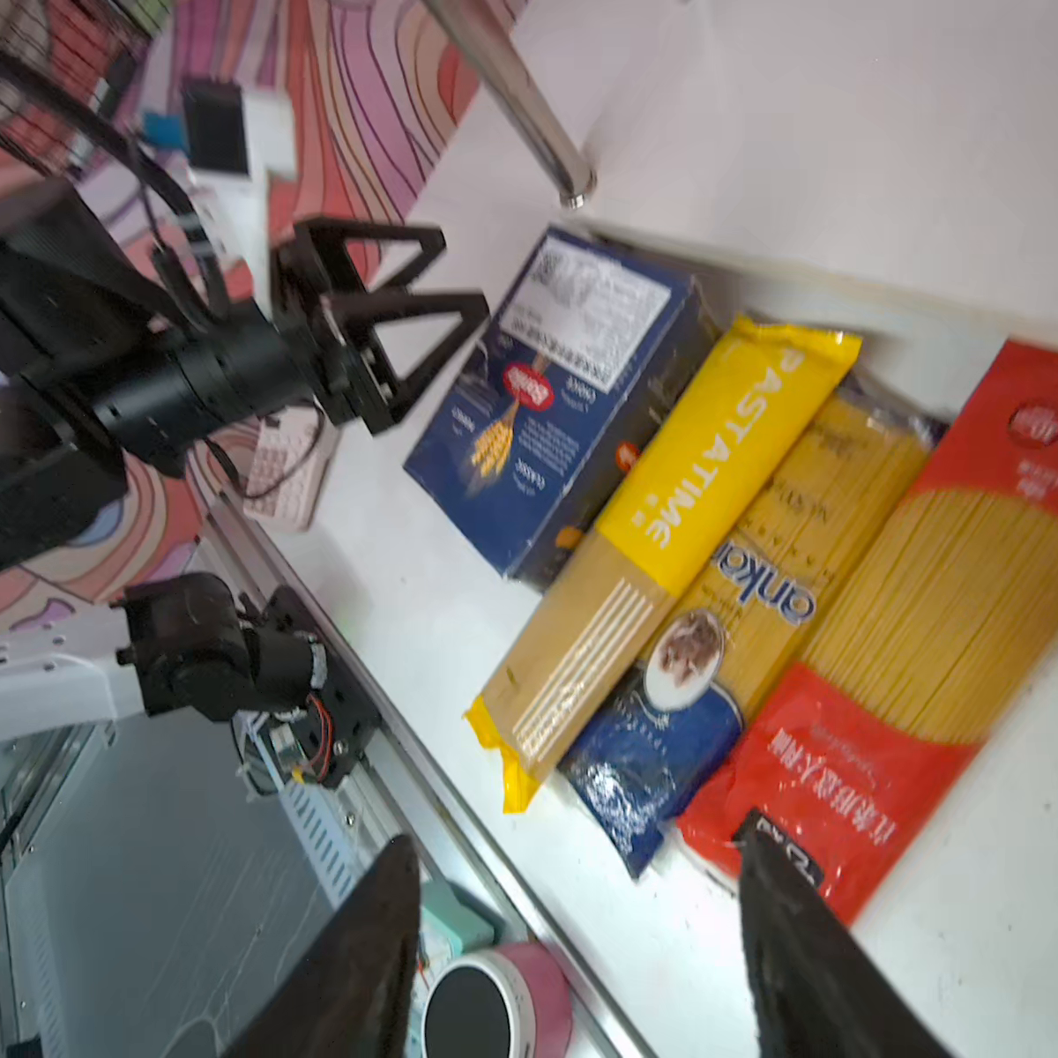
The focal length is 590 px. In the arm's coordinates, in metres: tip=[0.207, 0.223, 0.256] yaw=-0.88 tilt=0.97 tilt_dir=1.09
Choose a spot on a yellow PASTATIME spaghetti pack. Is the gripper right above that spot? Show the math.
Yellow PASTATIME spaghetti pack: at (763, 383)
Where the gripper would land: (820, 821)
Offset right in the picture ≈ 0.004 m
Offset up in the picture ≈ 0.216 m
Picture right, in the arm's axes = (cos(yaw), sin(yaw)) = (cos(-0.88), sin(-0.88)) = (0.637, -0.771)
Picture up, in the arm's axes = (-sin(yaw), cos(yaw)) = (0.771, 0.637)
Move = offset right · picture right + offset up · picture up = 0.004 · (0.637, -0.771) + 0.216 · (0.771, 0.637) = (0.169, 0.135) m
New position = tip + move = (0.207, 0.223) + (0.169, 0.135) = (0.376, 0.358) m
Distance to move = √(0.169² + 0.135²) = 0.216 m
Lined up (within 0.02 m)? 0.216 ≥ 0.02, so no
